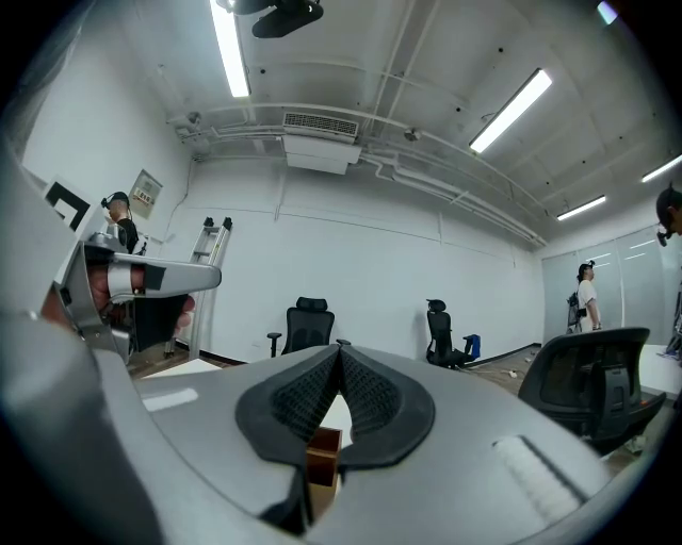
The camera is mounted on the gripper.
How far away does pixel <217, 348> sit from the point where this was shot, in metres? 3.834
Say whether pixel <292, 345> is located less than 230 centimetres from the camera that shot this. no
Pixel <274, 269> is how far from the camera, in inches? 175.1
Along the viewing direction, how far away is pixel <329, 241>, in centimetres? 479.8
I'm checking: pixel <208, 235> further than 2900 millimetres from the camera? yes
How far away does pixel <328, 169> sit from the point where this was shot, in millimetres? 4722
